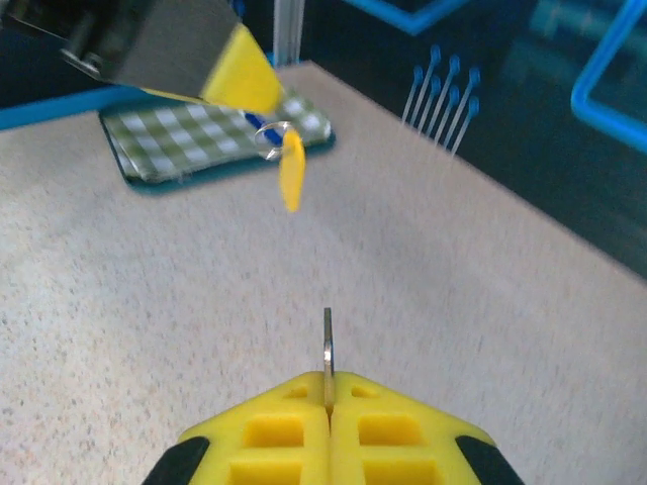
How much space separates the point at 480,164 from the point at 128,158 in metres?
0.51

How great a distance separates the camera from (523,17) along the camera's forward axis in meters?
0.49

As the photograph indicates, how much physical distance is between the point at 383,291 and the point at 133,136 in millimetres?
398

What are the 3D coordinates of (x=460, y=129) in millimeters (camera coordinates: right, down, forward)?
(211, -182, 615)

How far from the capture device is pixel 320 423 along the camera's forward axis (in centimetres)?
6.8

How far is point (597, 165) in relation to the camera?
491 millimetres

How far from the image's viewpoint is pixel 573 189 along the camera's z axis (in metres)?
0.52

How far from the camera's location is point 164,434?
31.1cm

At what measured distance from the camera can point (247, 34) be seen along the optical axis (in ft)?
0.53

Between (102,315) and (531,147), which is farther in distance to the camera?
(531,147)

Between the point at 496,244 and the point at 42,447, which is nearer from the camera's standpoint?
the point at 42,447

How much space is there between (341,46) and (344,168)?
1.000 feet

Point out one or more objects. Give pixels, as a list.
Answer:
- small grey metal key (328, 344)
- yellow-orange tag (291, 172)

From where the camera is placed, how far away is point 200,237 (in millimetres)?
454

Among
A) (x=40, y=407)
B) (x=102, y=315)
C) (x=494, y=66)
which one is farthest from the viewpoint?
(x=494, y=66)

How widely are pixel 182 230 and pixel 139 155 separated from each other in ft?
0.45

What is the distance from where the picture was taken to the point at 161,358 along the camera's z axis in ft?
1.16

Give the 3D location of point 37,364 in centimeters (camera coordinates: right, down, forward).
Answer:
(-24.5, 10.1, 33.4)
